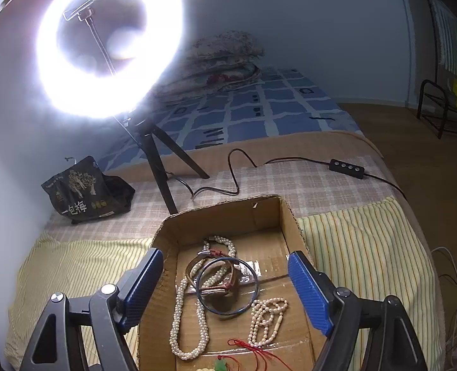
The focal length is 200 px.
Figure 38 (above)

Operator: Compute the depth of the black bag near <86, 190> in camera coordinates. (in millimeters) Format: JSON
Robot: {"answer_mm": 344}
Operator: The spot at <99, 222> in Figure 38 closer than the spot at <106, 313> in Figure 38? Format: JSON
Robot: {"answer": false}
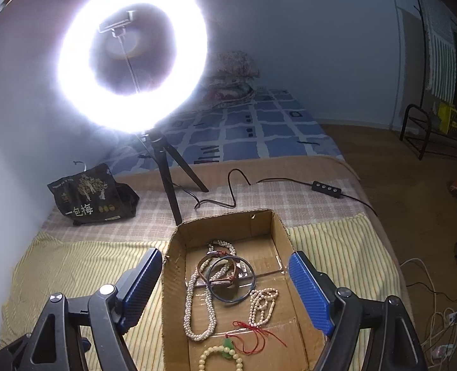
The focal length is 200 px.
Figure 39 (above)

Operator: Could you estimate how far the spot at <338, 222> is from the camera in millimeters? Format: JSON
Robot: {"answer_mm": 322}
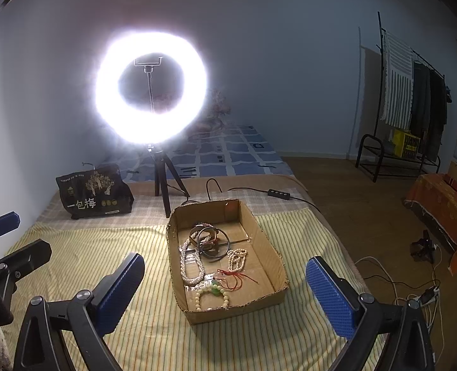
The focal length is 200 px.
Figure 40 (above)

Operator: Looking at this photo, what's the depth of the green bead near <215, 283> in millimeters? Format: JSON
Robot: {"answer_mm": 312}
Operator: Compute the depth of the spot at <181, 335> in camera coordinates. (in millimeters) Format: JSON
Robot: {"answer_mm": 230}
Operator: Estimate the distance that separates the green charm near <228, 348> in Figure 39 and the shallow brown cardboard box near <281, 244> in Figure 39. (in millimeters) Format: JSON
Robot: {"answer_mm": 172}
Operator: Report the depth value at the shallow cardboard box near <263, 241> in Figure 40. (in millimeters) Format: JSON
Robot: {"answer_mm": 355}
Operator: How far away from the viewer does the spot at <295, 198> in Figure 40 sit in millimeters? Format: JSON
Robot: {"answer_mm": 573}
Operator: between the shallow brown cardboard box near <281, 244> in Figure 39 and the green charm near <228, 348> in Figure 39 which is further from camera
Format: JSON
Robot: {"answer": "shallow brown cardboard box"}
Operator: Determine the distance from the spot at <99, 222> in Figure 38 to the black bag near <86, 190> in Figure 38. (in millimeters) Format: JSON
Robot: {"answer_mm": 87}
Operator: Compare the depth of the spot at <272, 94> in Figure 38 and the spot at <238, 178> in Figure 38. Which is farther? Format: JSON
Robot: {"answer": "spot at <272, 94> in Figure 38"}
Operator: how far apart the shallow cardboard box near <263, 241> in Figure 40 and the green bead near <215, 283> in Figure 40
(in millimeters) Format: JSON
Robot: {"answer_mm": 121}
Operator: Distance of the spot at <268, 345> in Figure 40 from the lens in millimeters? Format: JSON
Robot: {"answer_mm": 216}
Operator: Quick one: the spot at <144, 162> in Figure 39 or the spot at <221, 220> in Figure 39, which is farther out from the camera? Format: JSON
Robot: {"answer": "spot at <144, 162> in Figure 39"}
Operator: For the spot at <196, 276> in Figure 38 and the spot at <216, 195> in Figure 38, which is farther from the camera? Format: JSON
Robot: {"answer": "spot at <216, 195> in Figure 38"}
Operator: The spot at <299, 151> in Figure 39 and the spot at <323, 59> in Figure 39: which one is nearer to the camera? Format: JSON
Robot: {"answer": "spot at <299, 151> in Figure 39"}
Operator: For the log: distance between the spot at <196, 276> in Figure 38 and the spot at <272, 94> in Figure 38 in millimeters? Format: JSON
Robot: {"answer_mm": 778}
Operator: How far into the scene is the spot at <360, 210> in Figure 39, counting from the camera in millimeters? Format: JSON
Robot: {"answer_mm": 339}
